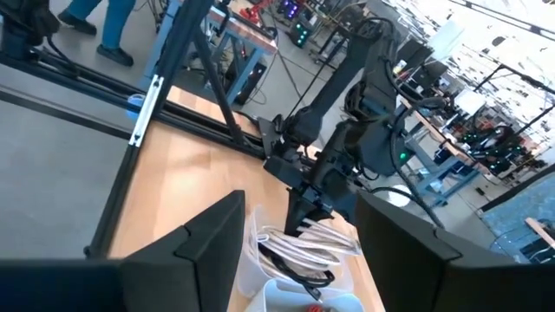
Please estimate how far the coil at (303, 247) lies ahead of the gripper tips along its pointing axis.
25.3 cm
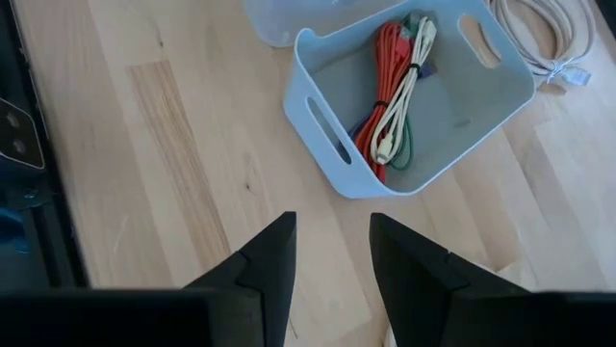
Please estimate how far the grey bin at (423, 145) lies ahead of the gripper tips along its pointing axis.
21.1 cm
